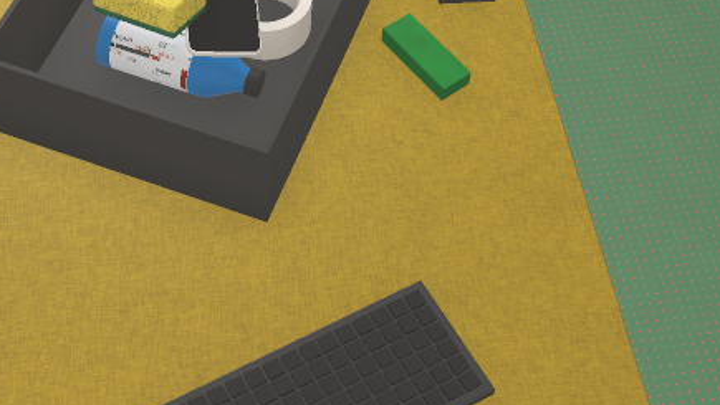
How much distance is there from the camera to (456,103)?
136.7 cm

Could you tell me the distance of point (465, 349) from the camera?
1.20 meters

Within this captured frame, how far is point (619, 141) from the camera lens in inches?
97.24

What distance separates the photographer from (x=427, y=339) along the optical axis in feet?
3.92

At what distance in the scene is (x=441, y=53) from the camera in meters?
1.38

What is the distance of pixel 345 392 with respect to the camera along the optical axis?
3.807 ft

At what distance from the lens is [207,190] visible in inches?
49.67
